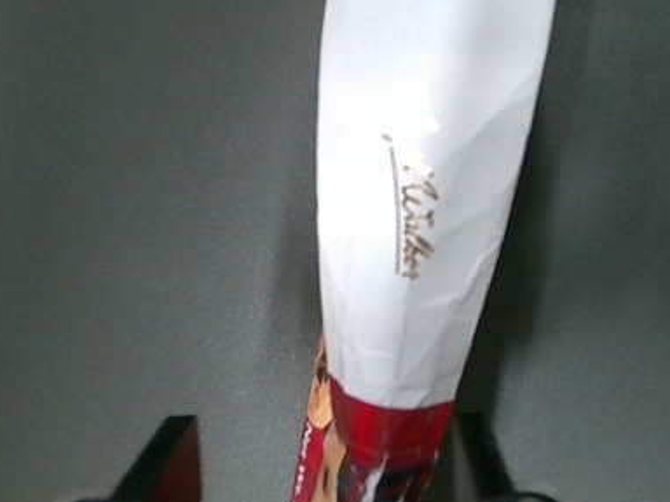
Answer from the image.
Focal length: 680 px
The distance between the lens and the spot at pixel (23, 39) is twenty-two centimetres.
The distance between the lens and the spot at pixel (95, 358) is twenty-three centimetres.
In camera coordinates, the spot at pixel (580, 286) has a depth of nineteen centimetres.
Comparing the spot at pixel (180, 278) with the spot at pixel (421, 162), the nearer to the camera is the spot at pixel (421, 162).
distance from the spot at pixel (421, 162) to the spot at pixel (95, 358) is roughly sixteen centimetres
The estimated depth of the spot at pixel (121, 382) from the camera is twenty-three centimetres.
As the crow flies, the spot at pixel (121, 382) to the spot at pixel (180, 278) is four centimetres.
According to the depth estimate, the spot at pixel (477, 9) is ten centimetres from the camera.
